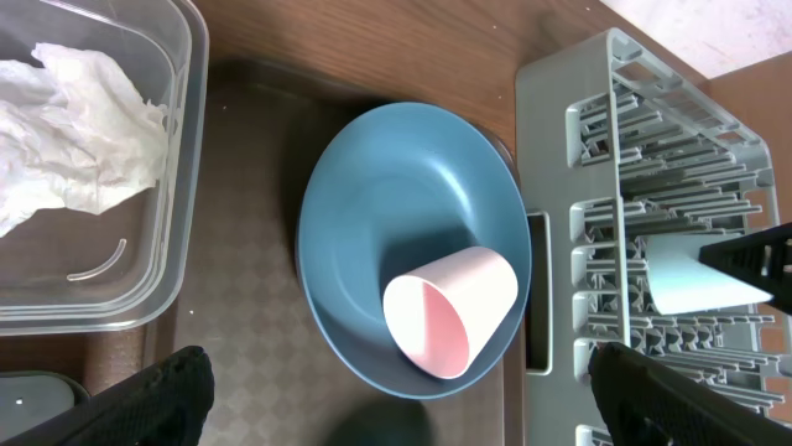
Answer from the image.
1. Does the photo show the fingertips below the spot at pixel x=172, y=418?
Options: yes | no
no
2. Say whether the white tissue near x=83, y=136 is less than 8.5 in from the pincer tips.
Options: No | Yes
Yes
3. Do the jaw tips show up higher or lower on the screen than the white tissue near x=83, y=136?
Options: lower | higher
lower
